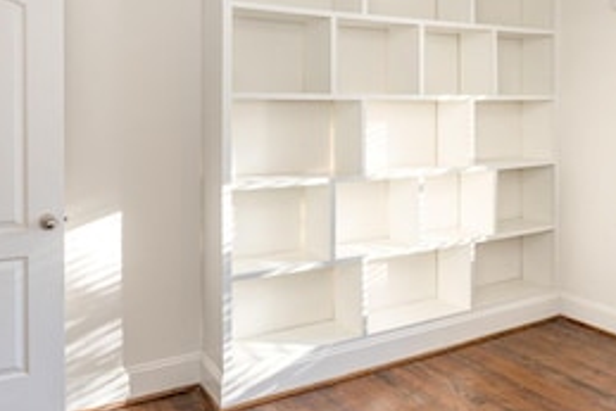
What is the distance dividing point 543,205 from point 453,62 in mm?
1147

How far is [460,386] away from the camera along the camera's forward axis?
11.0 feet

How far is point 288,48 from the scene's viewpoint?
3449 millimetres

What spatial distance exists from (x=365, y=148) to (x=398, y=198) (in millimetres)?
534

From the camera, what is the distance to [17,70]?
2.79 m

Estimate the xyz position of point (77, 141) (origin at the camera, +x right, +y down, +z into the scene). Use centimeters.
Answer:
(-102, -31, 304)

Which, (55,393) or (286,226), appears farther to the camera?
(286,226)

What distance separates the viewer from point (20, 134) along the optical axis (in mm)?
2833

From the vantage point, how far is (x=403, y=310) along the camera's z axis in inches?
156

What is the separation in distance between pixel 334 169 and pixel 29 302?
62.7 inches

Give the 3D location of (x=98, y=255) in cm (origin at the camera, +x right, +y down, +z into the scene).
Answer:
(-94, 20, 316)

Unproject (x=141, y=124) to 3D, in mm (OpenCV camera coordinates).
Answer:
(-771, -405, 3162)

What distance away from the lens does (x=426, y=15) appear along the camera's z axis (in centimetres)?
384

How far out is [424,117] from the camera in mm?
3938

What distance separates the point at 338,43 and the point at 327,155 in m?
0.63

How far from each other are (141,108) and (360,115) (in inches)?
42.4

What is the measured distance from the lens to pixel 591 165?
392 centimetres

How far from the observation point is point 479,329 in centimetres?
392

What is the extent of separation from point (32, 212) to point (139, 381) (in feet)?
3.24
